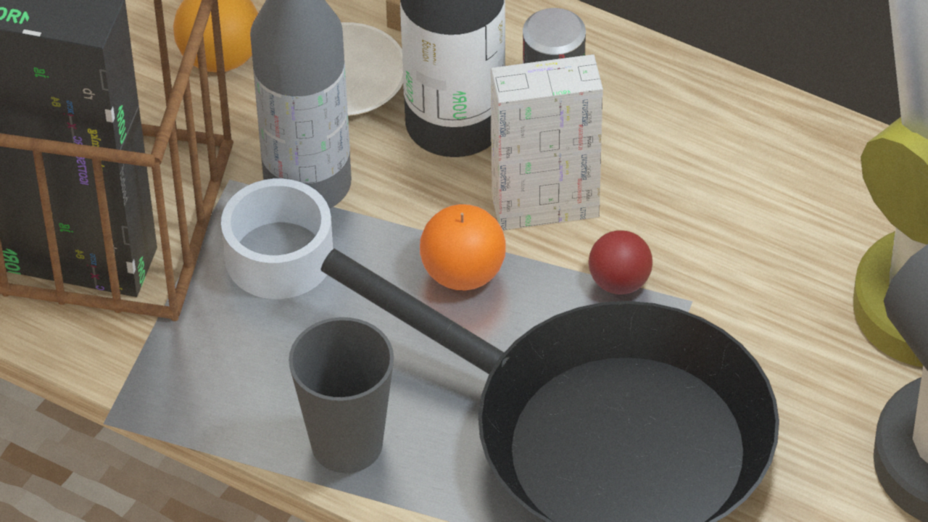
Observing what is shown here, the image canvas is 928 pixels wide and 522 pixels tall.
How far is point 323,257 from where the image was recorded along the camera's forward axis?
2894 mm

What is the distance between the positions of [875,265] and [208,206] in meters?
0.566

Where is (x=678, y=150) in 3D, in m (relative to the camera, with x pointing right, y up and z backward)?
(0.186, 0.096, -2.999)

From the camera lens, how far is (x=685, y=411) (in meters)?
2.816

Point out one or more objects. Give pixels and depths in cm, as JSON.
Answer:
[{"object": "pan", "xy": [609, 407], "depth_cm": 281.9}, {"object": "box", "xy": [546, 141], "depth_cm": 286.4}]

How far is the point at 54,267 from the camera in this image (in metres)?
2.861

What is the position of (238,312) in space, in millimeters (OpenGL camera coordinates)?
(-188, -43, -2892)

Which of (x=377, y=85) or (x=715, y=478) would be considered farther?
(x=377, y=85)

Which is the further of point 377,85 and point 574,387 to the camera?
point 377,85

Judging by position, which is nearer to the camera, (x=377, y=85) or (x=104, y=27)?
(x=104, y=27)

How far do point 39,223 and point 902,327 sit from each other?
721 millimetres

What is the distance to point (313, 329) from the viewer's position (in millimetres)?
2737

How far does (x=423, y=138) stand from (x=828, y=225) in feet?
1.167

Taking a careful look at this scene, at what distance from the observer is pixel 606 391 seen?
111.41 inches

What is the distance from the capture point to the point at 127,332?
2881 millimetres

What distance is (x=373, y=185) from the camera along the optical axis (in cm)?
297.8

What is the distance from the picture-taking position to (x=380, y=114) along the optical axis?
303.0 cm

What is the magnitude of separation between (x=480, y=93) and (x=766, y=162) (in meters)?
0.258
